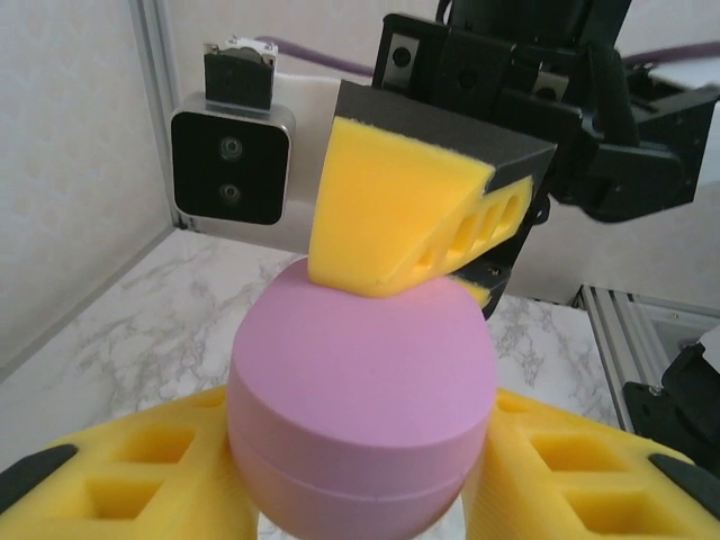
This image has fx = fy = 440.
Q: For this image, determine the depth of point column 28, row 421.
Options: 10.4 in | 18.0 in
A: 18.0 in
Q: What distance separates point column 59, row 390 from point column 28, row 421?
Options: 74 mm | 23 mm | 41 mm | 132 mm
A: 41 mm
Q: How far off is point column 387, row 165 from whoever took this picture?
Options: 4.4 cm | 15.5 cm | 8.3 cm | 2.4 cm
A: 8.3 cm
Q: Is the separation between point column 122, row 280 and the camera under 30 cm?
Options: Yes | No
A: No
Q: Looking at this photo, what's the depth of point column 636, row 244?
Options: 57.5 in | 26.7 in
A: 26.7 in
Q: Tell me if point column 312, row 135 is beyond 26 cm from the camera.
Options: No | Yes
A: No
